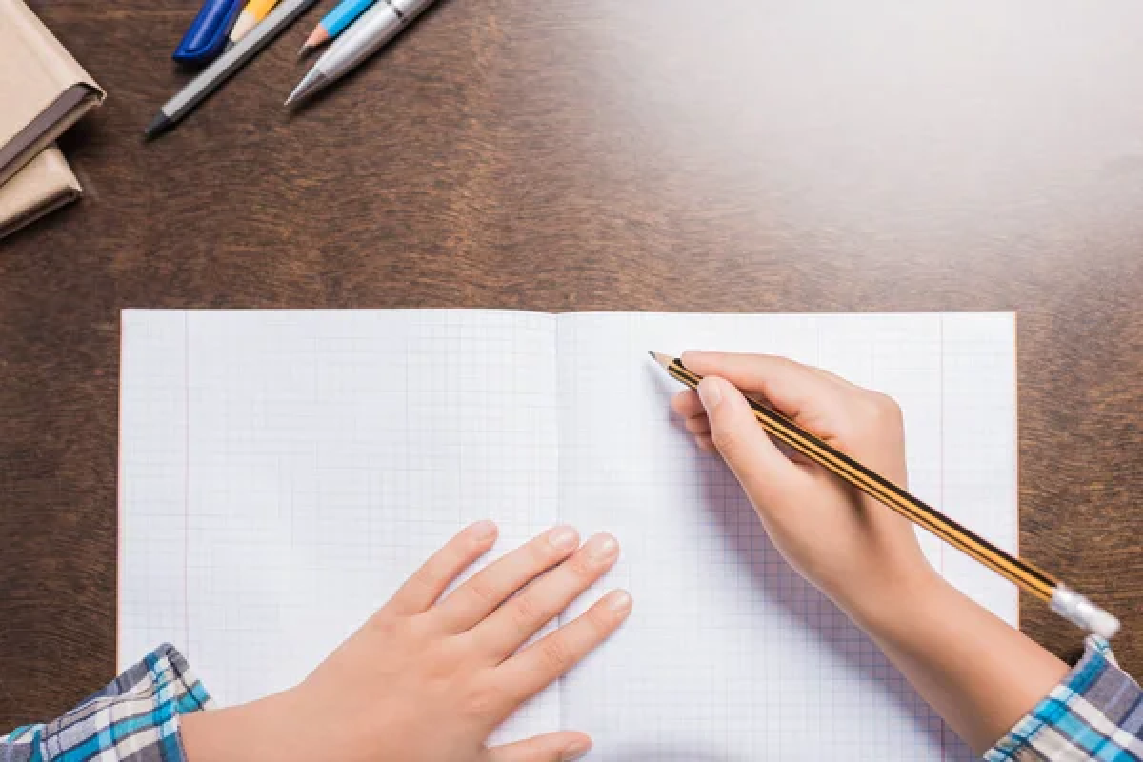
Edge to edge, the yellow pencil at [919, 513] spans 0.006 m.
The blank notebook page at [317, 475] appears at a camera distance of 0.502 m.
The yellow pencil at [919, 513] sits 0.421 m from the camera.
